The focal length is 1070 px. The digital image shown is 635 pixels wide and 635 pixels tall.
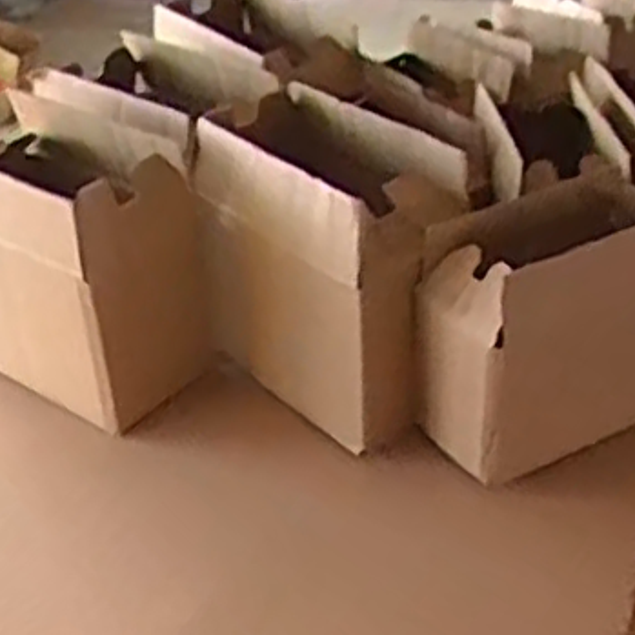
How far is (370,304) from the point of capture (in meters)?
0.803

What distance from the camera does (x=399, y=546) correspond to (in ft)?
2.617

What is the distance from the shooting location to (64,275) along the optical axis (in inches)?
33.22

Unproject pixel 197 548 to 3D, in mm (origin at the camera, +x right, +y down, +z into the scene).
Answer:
(-90, 173, 792)

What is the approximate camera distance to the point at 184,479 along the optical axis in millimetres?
856

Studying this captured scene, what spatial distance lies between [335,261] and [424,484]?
189 mm

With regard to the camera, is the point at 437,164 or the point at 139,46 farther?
the point at 139,46

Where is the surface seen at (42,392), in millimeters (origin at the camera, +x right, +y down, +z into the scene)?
(-249, 68, 962)

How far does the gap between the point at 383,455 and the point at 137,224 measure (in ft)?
0.943

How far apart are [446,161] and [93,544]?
40.6cm

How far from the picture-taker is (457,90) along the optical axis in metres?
1.160

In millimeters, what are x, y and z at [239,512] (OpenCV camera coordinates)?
(-60, 149, 810)

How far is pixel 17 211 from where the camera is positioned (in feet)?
2.801

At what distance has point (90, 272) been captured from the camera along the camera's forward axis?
0.834 m

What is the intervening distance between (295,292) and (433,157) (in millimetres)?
154

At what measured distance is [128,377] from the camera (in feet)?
2.927

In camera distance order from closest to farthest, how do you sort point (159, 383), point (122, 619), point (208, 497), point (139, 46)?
point (122, 619)
point (208, 497)
point (159, 383)
point (139, 46)

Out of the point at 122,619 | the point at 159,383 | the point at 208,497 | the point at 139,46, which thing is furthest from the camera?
the point at 139,46

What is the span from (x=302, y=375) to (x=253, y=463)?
0.300ft

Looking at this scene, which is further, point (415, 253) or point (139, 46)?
point (139, 46)

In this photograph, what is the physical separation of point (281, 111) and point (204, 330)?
208mm

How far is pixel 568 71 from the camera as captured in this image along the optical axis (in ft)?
3.614

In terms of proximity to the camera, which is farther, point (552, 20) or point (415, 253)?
point (552, 20)
